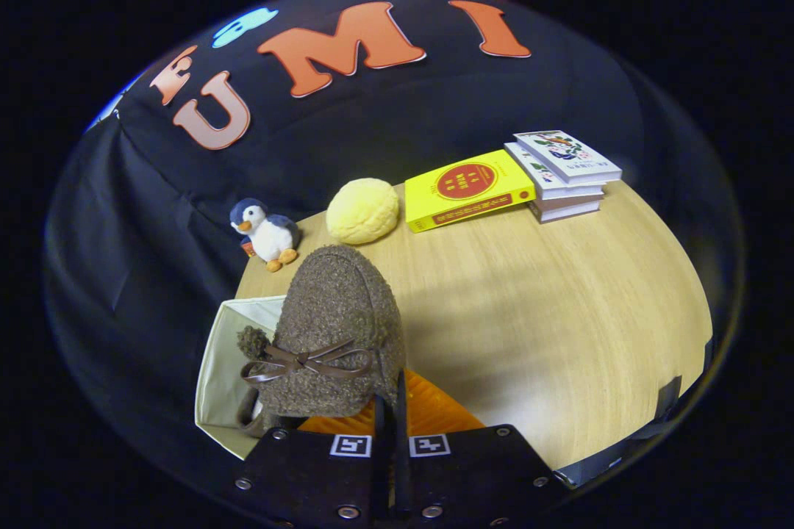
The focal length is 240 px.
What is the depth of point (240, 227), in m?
0.500
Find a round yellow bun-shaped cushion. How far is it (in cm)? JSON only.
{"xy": [364, 204], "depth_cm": 45.1}
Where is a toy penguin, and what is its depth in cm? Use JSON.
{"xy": [272, 232], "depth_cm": 55.0}
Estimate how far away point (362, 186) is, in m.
0.477
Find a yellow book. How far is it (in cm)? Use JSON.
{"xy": [481, 184], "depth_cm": 42.4}
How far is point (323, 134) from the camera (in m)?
0.535
